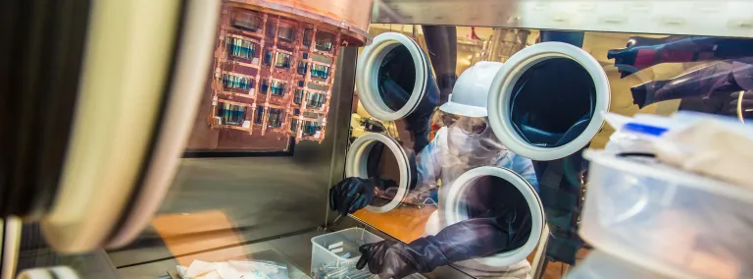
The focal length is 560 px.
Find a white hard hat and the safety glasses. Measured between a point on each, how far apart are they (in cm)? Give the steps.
White hard hat: pixel (472, 90), depth ≈ 156.9 cm
Safety glasses: pixel (465, 123), depth ≈ 161.3 cm
Gap across the image ≈ 9.0 cm
Depth gap = 161.3 − 156.9 = 4.4 cm
Distance = √(gap across the image² + depth gap²) = √(9.0² + 4.4²) = 10.0 cm
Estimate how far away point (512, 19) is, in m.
1.470
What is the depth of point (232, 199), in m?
1.790
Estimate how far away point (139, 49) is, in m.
0.717
